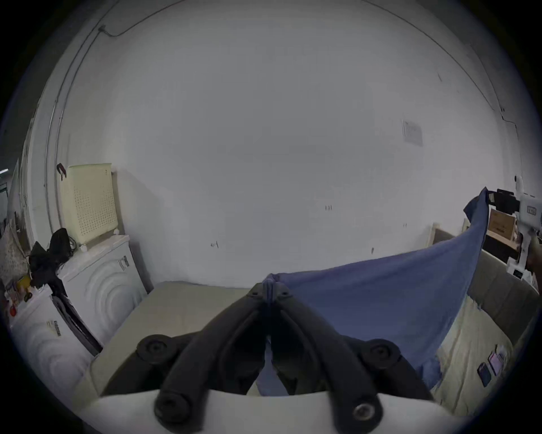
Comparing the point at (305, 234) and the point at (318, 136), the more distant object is the point at (305, 234).
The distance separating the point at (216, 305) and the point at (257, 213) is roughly 54 cm.
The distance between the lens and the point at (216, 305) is 74 cm.
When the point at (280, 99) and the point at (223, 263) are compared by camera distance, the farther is the point at (223, 263).
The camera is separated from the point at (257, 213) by 83 cm.
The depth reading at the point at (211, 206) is 82 cm.
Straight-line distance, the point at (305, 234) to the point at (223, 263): 51 cm.
